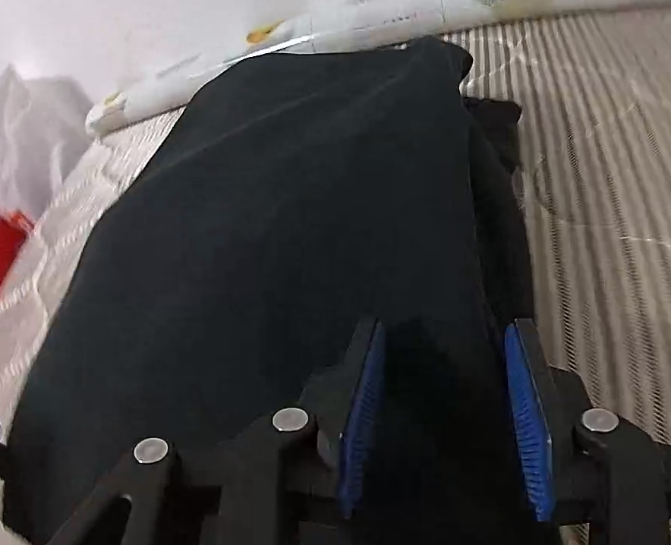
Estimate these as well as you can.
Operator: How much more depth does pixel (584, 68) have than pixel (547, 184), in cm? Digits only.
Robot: 4.6
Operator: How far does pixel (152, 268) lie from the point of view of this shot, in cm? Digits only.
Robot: 17.8
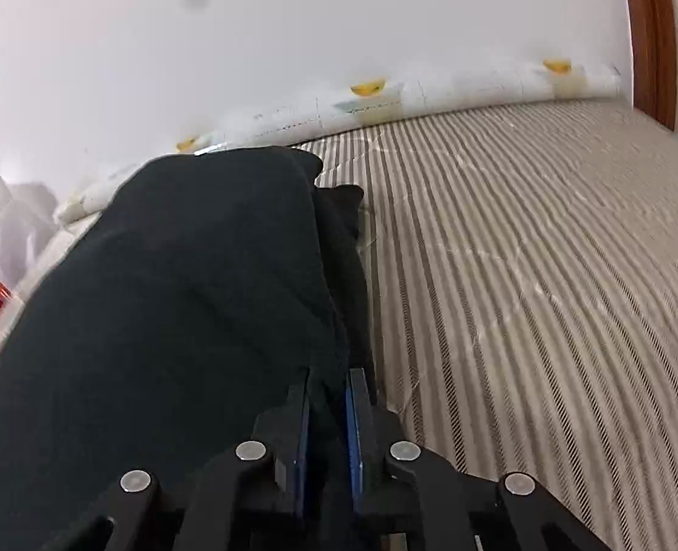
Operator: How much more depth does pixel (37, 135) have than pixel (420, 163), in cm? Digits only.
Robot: 5.6
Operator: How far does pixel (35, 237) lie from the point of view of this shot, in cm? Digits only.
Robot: 48.2
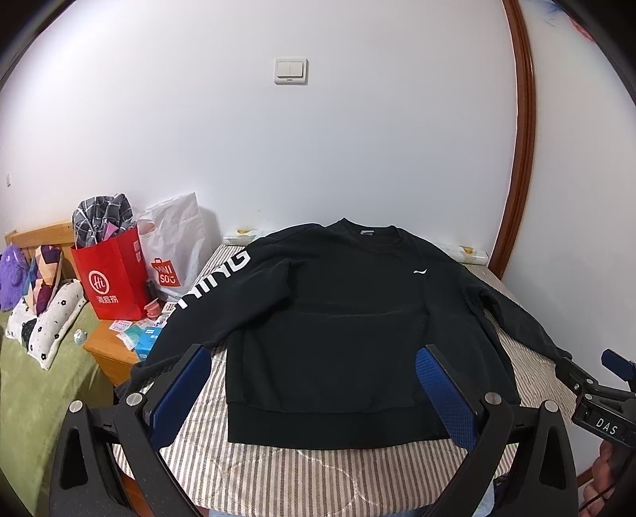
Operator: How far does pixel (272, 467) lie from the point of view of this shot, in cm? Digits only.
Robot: 21.4
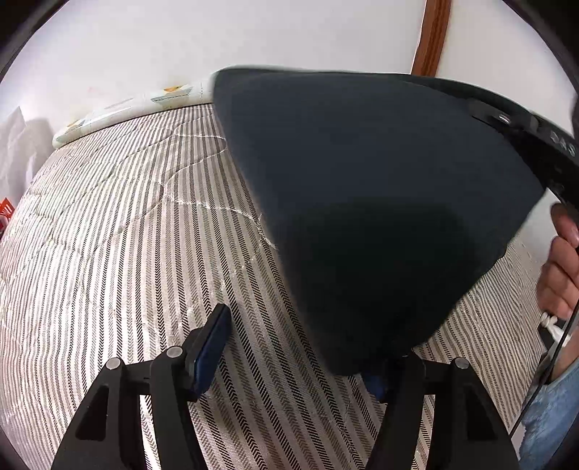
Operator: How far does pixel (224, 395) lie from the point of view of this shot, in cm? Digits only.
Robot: 9.2
